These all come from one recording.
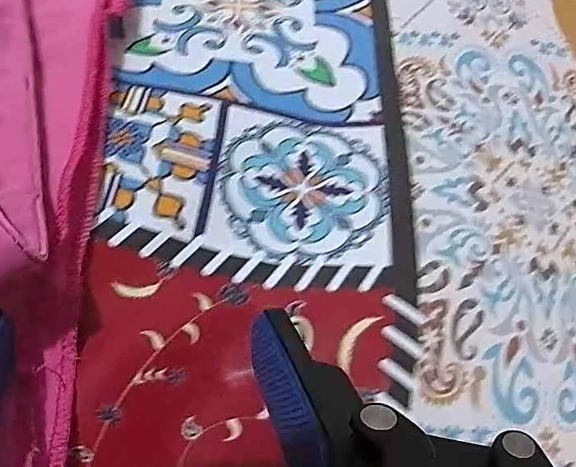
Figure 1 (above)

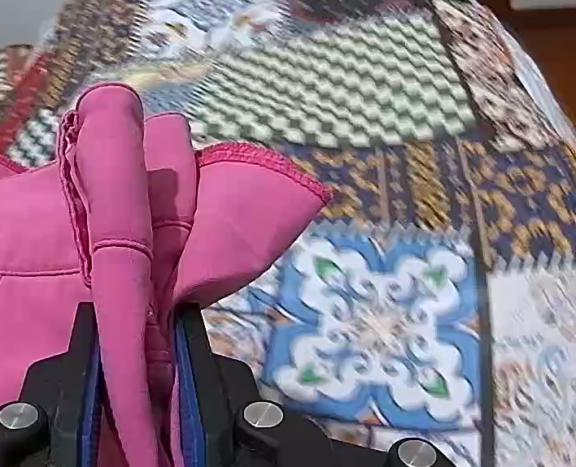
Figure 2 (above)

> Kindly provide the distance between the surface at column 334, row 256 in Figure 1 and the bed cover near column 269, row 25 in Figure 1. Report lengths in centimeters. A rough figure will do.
12 centimetres
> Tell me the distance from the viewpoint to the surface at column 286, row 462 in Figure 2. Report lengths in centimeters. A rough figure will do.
7 centimetres
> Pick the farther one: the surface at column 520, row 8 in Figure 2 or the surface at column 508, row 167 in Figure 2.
The surface at column 520, row 8 in Figure 2
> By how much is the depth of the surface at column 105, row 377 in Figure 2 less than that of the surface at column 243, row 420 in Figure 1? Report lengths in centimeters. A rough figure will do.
4 centimetres
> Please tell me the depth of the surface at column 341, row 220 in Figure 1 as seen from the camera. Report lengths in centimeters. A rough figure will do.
17 centimetres
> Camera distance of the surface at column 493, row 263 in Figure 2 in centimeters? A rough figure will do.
32 centimetres
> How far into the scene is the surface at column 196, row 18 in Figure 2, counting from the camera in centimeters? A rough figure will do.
63 centimetres
